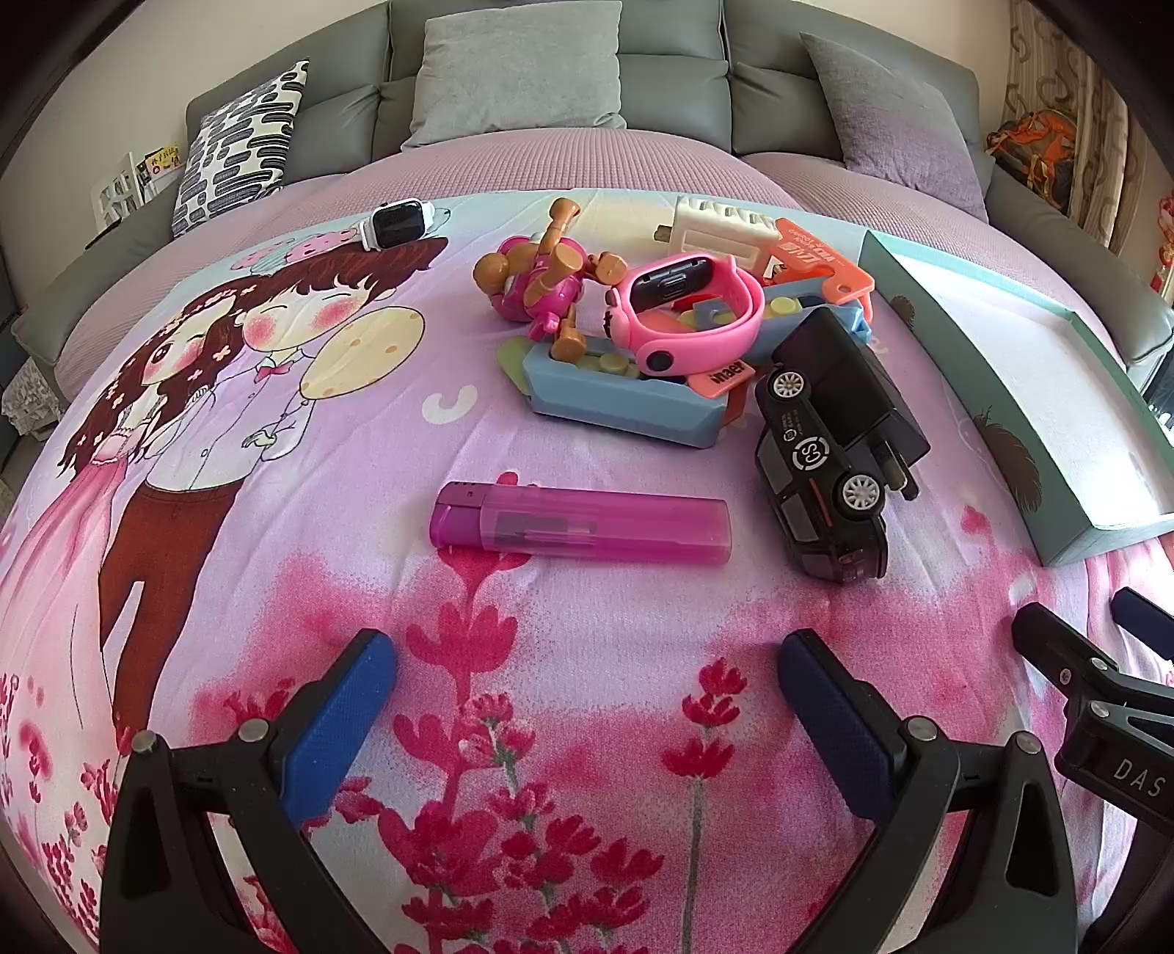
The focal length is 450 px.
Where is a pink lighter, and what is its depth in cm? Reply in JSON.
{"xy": [588, 525], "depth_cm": 11.5}
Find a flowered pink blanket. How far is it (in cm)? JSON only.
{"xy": [588, 766], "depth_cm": 8.6}
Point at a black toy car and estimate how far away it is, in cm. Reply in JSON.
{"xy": [825, 501], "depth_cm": 10.2}
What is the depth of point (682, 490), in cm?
13.1
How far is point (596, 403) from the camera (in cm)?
13.9
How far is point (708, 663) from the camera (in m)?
0.10
